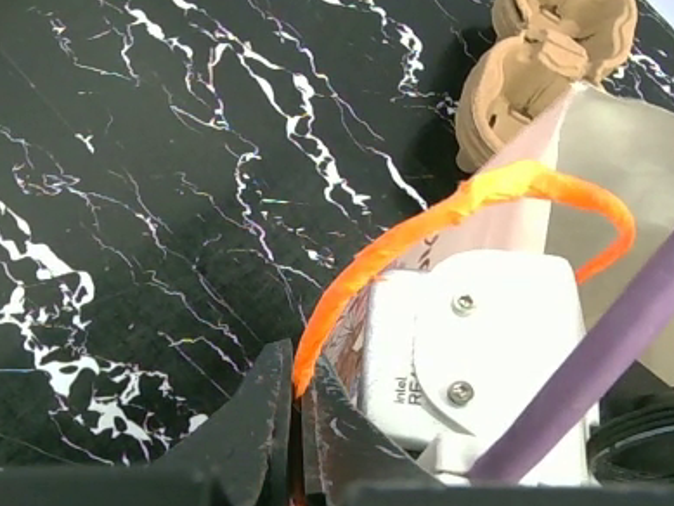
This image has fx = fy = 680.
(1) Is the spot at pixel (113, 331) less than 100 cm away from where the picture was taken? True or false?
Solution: true
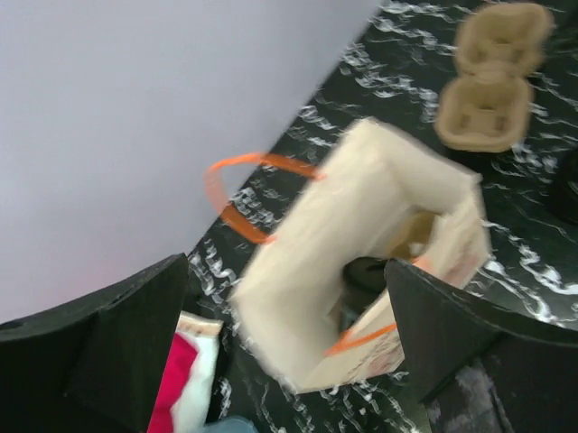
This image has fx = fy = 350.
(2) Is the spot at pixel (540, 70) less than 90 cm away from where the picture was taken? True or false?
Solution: true
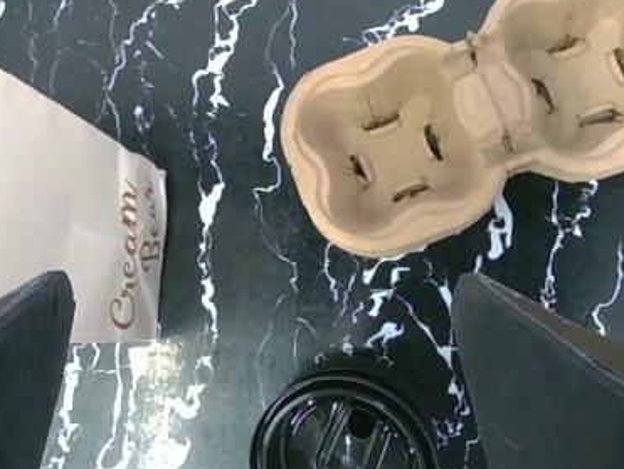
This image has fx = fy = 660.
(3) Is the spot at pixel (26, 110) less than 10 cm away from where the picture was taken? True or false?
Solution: false
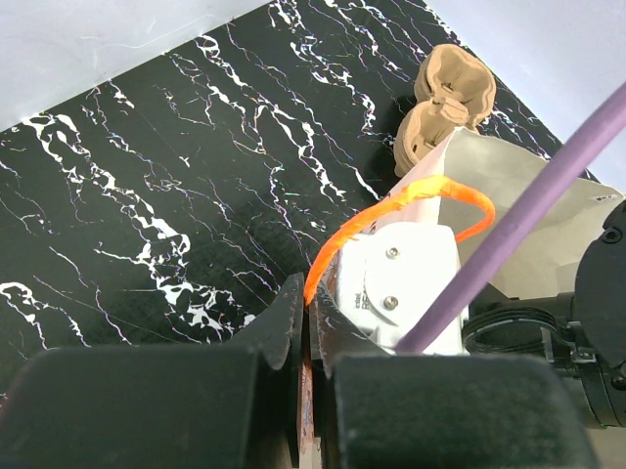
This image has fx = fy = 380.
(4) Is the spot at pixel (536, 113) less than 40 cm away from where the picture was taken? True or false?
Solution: false
